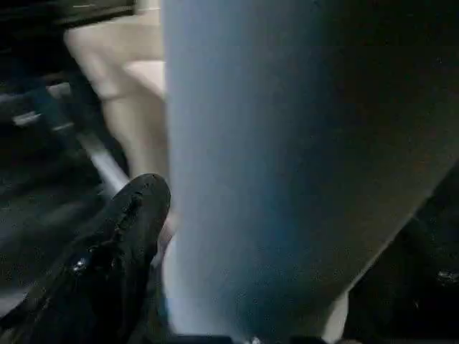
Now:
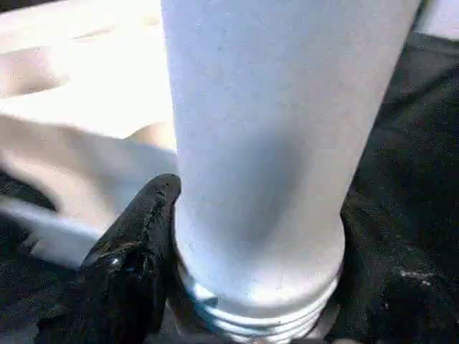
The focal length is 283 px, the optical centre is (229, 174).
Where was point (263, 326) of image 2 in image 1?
out of view
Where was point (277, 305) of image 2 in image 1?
out of view
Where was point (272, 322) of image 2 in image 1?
out of view
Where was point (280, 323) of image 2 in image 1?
out of view
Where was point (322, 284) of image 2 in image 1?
out of view
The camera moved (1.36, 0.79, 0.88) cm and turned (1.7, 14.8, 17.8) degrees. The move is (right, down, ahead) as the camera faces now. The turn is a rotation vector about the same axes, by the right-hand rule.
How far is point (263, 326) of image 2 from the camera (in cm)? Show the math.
Match in image 1: out of view, so can't triangulate
Depth ≈ 7.3 cm
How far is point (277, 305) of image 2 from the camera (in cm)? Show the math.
Match in image 1: out of view, so can't triangulate
Depth ≈ 7.2 cm
